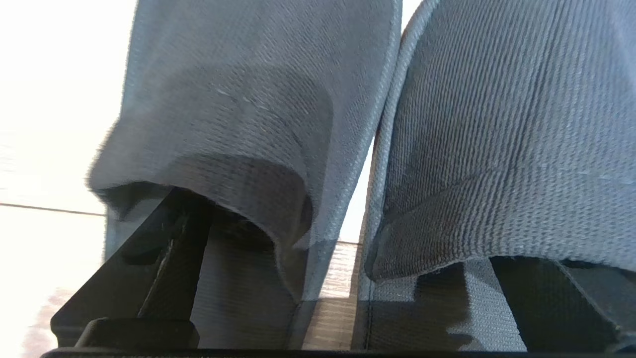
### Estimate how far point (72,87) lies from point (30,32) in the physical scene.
The distance is about 2.6 centimeters.

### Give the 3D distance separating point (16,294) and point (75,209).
About 3.8 centimeters, straight-line.

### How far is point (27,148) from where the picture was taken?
Maybe 12.1 centimeters.

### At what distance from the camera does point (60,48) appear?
Estimated at 12.3 centimeters.

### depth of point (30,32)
Around 12.3 centimeters.

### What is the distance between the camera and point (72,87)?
Close to 12.3 centimeters.

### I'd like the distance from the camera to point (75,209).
Its depth is about 12.2 centimeters.

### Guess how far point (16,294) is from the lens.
Somewhere near 12.0 centimeters.

